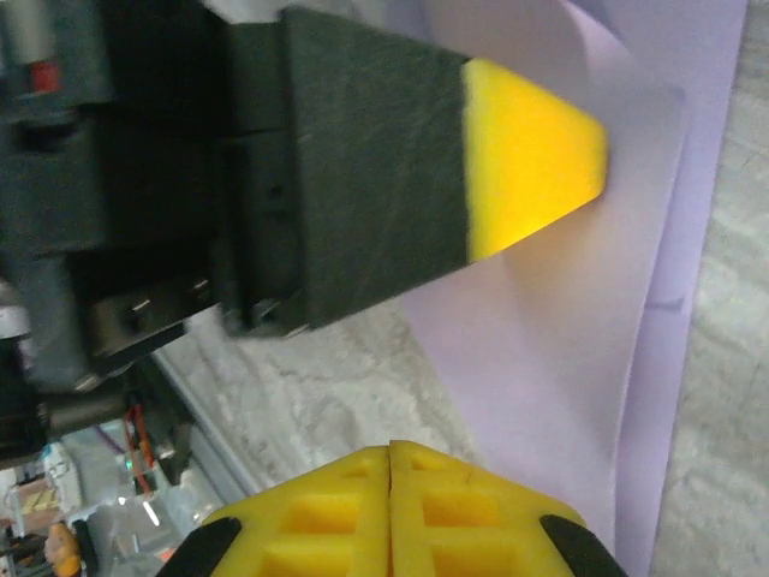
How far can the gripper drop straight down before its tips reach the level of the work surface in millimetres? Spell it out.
fifty-three millimetres
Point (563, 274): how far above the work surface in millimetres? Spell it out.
zero millimetres
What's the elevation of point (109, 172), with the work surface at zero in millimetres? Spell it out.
ninety-three millimetres
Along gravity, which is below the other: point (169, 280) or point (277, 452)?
point (277, 452)
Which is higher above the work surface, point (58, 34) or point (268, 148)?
point (58, 34)
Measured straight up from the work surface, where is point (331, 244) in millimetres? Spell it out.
sixty millimetres
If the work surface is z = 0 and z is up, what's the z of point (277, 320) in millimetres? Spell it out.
sixty-three millimetres
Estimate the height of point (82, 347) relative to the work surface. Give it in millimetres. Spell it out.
ninety-nine millimetres
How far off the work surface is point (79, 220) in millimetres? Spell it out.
ninety-eight millimetres
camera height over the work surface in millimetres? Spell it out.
one hundred fourteen millimetres
